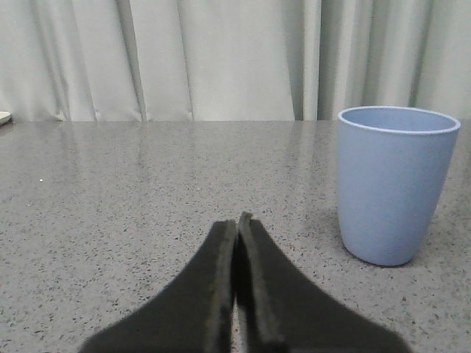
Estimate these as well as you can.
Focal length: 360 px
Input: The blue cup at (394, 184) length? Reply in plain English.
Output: Roughly 12.2 centimetres.
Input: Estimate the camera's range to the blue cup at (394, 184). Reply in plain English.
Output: Its depth is about 23.4 centimetres.
